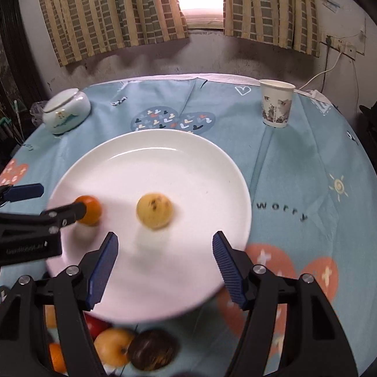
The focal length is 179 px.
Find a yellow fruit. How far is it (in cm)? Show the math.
Location: (154, 210)
Opposite edges: (136, 211), (174, 211)
Apparent span = 174 - 136 = 38 px
Real span: about 4.0 cm
Depth = focal length * real span / apparent span = 179 * 4.0 / 38 = 18.8 cm
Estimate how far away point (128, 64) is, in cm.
87.7
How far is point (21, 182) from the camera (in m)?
0.304
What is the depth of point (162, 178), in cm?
24.0
